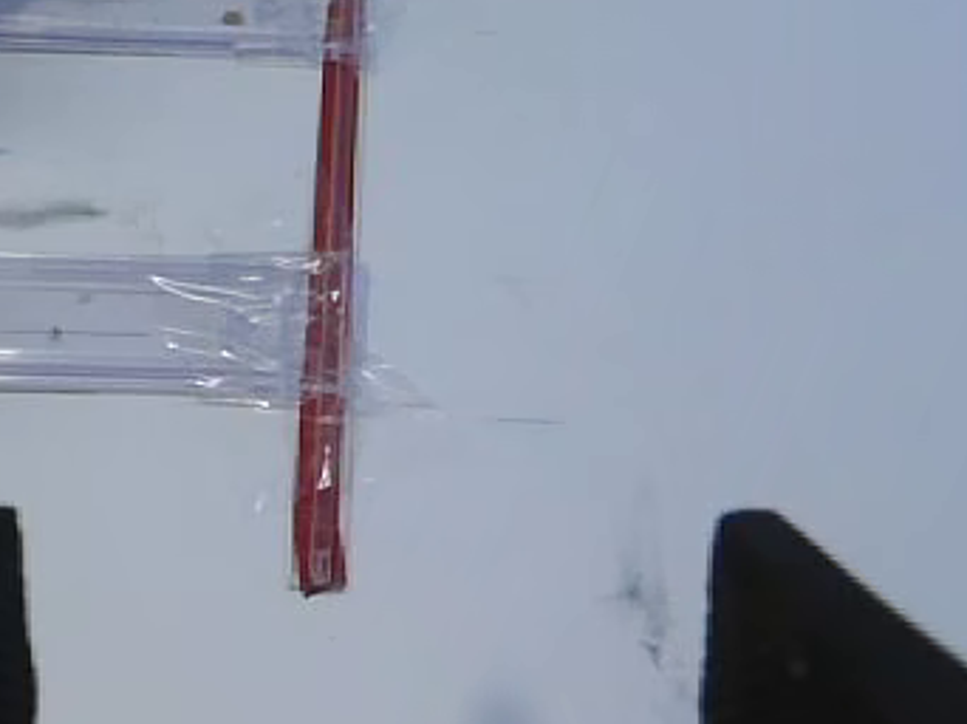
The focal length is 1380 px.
Please report the left/right offset of the red strip at pixel x=337, y=137 from the gripper.
0.7 cm left
